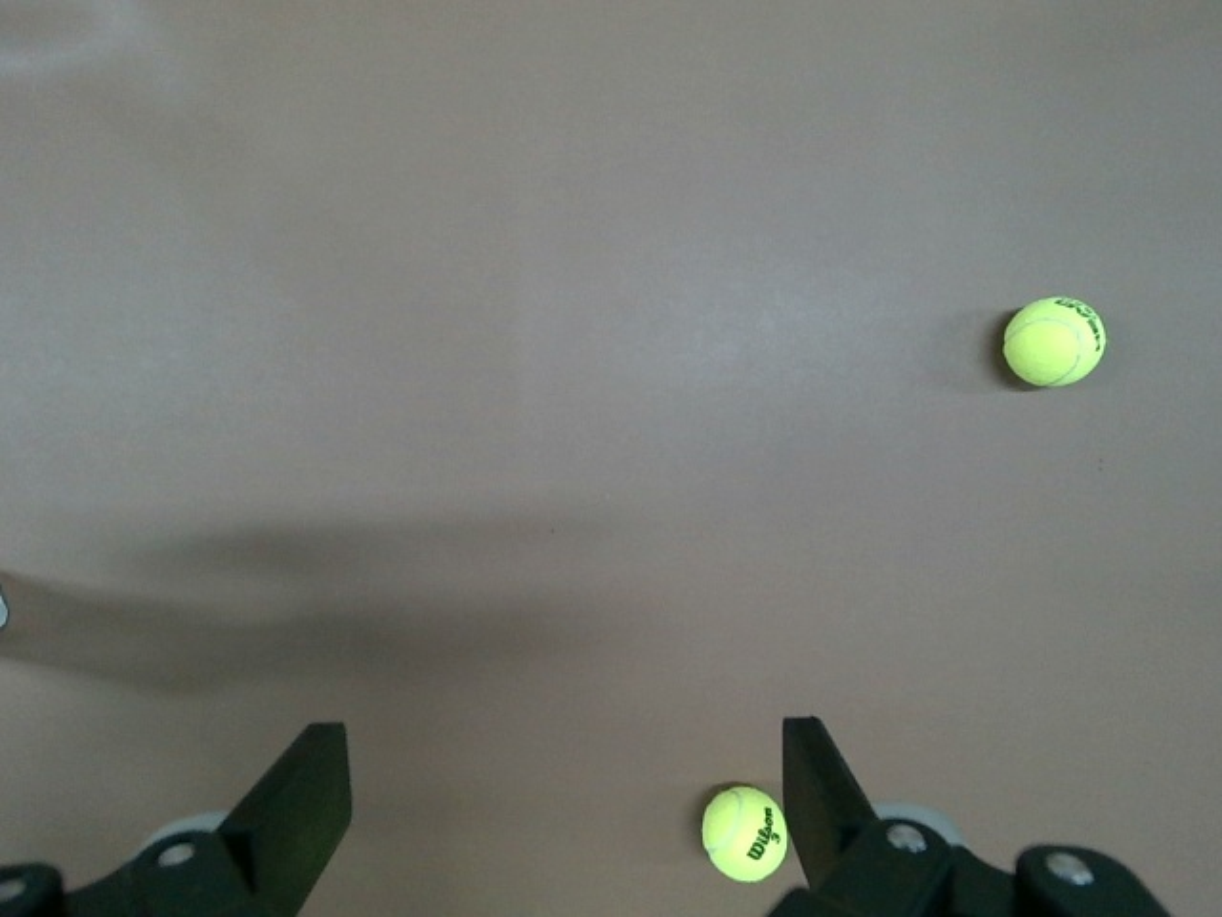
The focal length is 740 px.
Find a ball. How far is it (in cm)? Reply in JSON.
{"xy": [1054, 344], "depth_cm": 52.7}
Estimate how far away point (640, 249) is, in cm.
58.6
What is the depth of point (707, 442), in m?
0.598
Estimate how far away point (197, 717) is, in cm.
62.8
